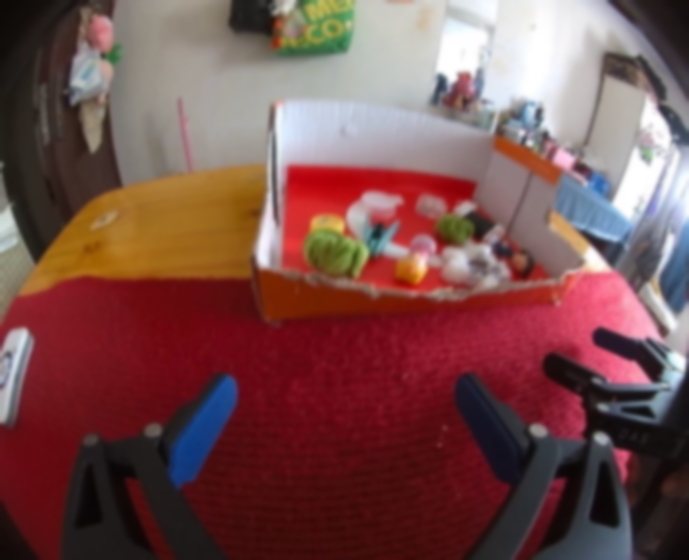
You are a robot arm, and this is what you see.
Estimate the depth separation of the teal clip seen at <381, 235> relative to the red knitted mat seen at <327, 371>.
around 7.4 centimeters
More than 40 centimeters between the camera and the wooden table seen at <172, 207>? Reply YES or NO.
NO
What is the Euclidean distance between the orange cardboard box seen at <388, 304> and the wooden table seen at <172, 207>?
around 28.8 centimeters
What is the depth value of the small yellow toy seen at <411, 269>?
around 17.5 centimeters
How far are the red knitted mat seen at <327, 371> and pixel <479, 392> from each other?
around 8.1 centimeters
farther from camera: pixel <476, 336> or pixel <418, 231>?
pixel <418, 231>
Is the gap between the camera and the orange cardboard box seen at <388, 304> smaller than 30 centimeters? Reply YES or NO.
YES
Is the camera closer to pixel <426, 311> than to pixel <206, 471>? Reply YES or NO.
NO
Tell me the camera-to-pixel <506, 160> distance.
around 25.4 centimeters
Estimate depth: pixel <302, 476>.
around 10.0 centimeters
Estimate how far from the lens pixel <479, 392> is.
around 8.7 centimeters
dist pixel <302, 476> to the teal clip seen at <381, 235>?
around 18.2 centimeters
